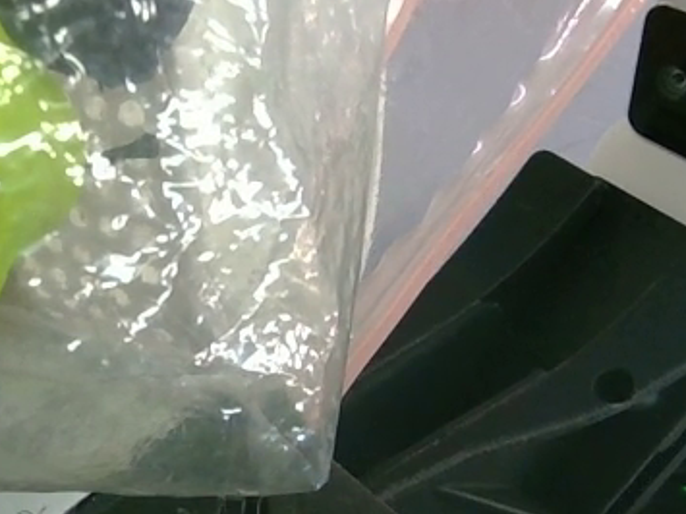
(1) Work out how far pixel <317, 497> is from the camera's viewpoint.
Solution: 8.8 centimetres
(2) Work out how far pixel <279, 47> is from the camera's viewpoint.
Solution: 10.3 centimetres
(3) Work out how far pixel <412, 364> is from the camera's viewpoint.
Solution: 18.2 centimetres
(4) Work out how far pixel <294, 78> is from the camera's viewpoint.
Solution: 10.5 centimetres
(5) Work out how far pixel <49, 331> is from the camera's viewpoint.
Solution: 9.1 centimetres
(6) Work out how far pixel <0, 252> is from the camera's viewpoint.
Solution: 8.2 centimetres
